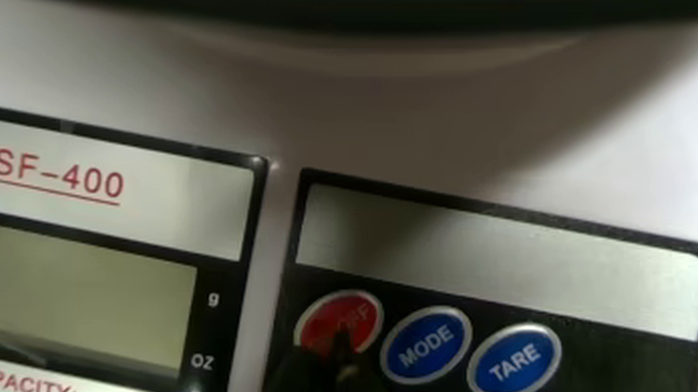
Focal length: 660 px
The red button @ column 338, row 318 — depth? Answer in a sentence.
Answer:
It's 4.2 inches away.
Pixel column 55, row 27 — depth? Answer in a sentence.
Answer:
It's 4.1 inches away.
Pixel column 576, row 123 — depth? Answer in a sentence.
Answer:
It's 4.1 inches away.
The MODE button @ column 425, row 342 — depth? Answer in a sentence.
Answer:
It's 4.2 inches away.
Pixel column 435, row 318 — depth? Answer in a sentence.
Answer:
It's 4.2 inches away.
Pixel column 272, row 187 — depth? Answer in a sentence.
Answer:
It's 4.1 inches away.
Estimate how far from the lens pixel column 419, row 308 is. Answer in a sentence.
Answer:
It's roughly 4.2 inches from the lens.
